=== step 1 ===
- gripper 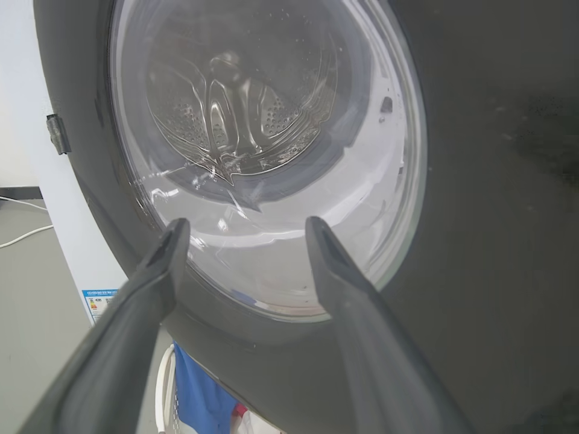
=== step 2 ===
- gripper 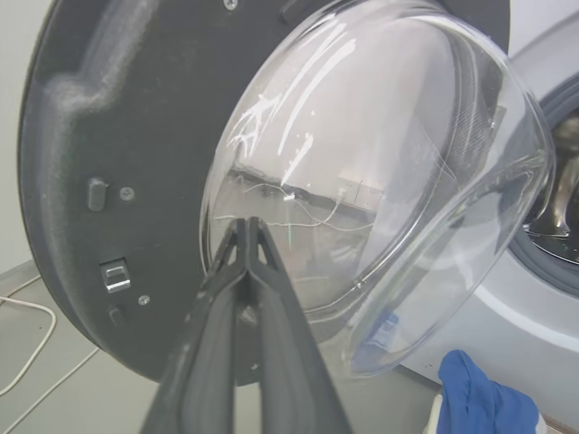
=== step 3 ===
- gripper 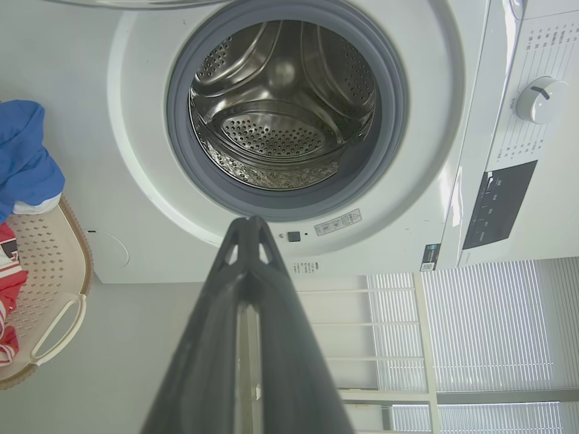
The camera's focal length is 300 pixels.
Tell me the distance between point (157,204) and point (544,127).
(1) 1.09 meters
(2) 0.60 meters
(2) 0.60 meters
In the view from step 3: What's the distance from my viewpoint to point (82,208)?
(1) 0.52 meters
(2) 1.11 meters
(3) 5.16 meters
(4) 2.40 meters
(1) 0.52 meters
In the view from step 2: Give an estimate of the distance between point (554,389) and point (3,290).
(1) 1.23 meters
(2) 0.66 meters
(1) 1.23 meters
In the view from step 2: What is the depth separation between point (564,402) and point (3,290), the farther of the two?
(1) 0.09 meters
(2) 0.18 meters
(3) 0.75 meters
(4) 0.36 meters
(2) 0.18 meters
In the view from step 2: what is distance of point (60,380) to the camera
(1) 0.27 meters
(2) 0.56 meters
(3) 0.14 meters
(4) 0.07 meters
(2) 0.56 meters
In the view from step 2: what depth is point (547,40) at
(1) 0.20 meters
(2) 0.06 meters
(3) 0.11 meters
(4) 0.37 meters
(4) 0.37 meters
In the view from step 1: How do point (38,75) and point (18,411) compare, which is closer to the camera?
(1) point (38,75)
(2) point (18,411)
(1) point (38,75)
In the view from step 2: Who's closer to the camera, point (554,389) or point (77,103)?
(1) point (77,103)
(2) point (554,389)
(1) point (77,103)
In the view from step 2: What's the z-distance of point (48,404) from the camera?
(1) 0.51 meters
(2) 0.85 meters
(1) 0.51 meters
